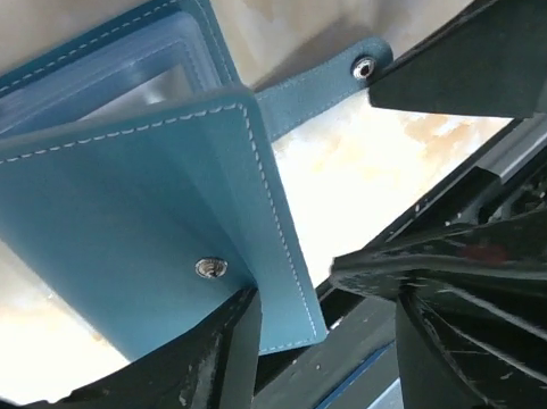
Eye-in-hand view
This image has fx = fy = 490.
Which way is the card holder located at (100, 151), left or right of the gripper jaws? left
